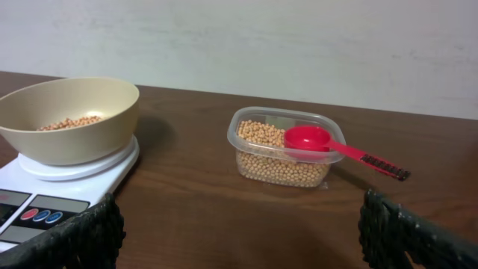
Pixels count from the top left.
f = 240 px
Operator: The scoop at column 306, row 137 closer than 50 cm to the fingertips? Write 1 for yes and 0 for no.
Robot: 1
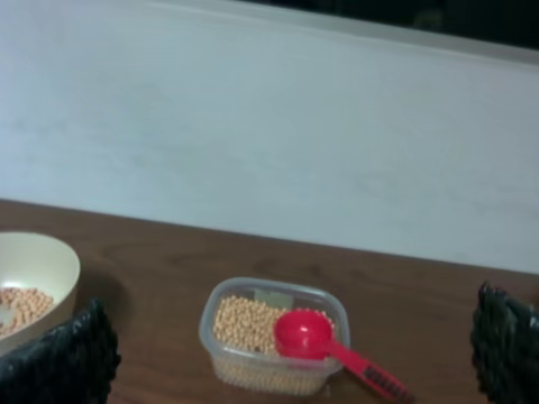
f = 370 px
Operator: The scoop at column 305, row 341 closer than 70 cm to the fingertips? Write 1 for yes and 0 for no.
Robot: 1
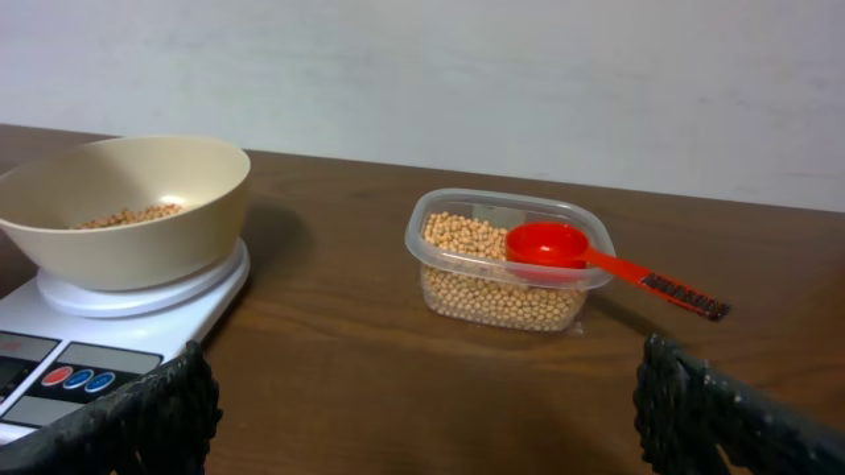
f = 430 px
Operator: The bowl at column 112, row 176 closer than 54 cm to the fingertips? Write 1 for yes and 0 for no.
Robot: 1
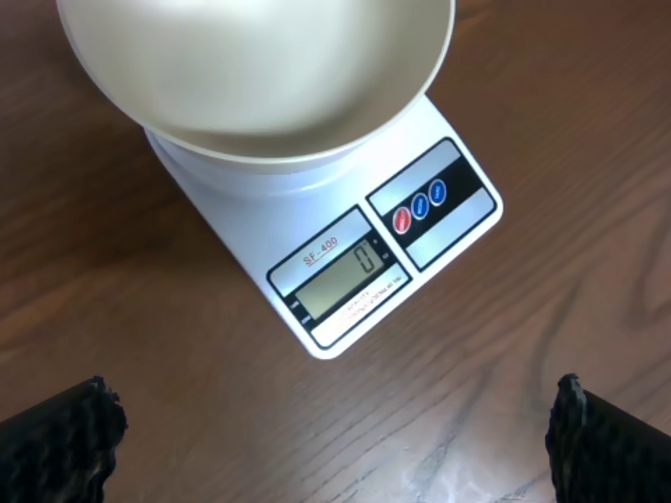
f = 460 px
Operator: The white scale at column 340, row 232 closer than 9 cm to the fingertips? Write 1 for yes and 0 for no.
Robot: 0
